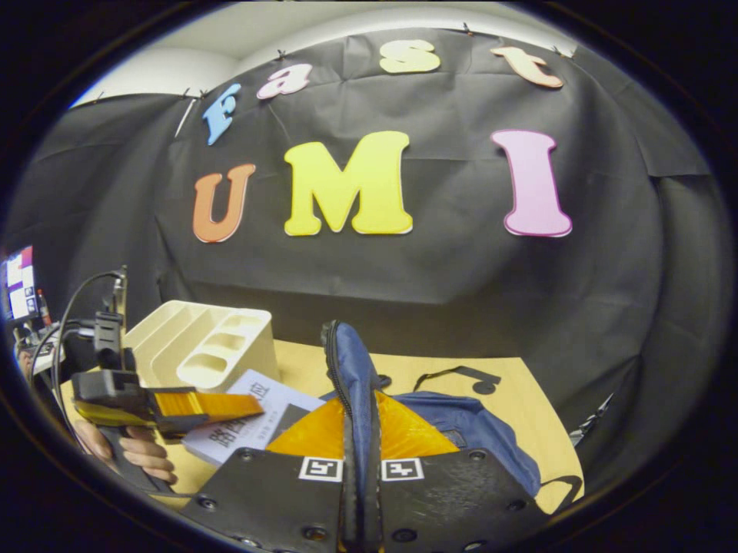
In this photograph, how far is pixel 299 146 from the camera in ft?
2.11

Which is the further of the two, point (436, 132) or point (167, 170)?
point (167, 170)

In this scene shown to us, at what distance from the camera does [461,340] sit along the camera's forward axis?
1.941ft

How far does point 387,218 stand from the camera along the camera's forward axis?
586 millimetres

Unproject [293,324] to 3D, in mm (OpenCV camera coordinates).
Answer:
(-222, 157, 706)

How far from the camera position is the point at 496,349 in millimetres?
578

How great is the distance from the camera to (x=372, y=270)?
60.8 cm

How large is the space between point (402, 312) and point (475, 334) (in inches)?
7.82

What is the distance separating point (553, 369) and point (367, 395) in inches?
26.81

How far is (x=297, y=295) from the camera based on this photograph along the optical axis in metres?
0.68

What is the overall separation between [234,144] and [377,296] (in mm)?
829

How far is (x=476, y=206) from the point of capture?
502mm

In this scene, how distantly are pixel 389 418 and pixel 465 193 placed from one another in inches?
21.23

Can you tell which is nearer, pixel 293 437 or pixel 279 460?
pixel 279 460

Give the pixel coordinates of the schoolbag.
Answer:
(479,438)

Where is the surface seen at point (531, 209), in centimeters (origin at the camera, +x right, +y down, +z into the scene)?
(34.6, -17.1, 44.2)

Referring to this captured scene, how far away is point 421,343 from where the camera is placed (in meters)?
0.62

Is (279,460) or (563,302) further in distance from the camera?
(563,302)
